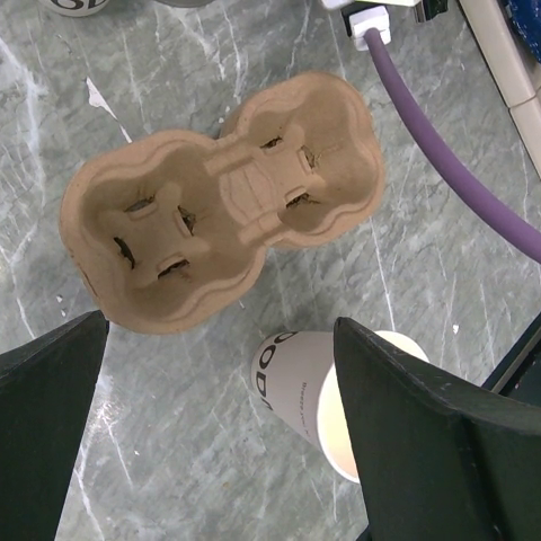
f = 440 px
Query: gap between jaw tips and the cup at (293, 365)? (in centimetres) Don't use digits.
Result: Fourteen centimetres.
